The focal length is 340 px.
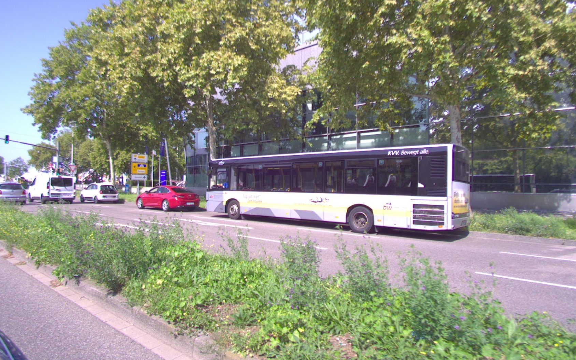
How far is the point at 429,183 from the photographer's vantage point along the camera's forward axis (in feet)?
32.0

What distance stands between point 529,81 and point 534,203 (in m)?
8.73

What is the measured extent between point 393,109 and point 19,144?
37232 mm

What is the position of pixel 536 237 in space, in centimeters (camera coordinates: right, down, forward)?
(729, 165, 1040)

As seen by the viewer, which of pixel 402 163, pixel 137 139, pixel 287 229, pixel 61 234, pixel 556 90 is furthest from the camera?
pixel 137 139

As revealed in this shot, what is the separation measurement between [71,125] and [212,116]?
22.5 m

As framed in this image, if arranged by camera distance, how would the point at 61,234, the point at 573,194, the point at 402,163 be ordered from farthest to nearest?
the point at 573,194
the point at 402,163
the point at 61,234

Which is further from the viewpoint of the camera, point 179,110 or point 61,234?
point 179,110

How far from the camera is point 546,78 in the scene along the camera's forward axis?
490 inches

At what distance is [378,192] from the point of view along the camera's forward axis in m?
10.8

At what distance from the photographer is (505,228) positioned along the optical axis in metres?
11.2

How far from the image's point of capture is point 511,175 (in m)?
20.1

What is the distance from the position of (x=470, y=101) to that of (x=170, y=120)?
850 inches

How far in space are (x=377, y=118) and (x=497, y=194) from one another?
830cm

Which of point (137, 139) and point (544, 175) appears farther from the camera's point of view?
point (137, 139)

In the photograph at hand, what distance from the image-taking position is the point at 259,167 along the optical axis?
16280 millimetres

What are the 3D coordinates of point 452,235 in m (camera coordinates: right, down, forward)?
(5.20, 1.72, 11.10)

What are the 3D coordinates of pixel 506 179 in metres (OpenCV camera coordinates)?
(12.57, -0.05, 20.27)

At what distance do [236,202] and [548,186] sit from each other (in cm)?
1689

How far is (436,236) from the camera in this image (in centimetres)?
1034

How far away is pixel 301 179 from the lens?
44.8 feet

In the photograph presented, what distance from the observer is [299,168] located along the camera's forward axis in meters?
14.6

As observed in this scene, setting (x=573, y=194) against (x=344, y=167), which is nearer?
(x=344, y=167)
